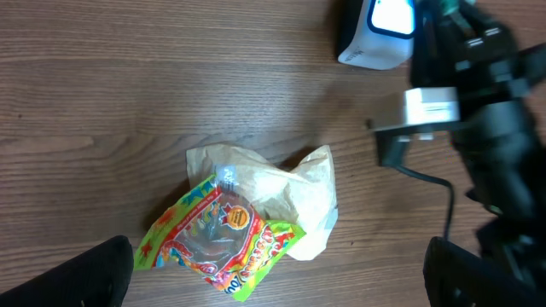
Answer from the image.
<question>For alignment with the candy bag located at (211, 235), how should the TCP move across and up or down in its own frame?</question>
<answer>To center the candy bag located at (211, 235) on the tool axis, the gripper moves 0.067 m to the left and 0.135 m down.</answer>
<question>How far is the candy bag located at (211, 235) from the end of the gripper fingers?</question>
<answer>Around 0.215 m to the candy bag located at (211, 235).</answer>
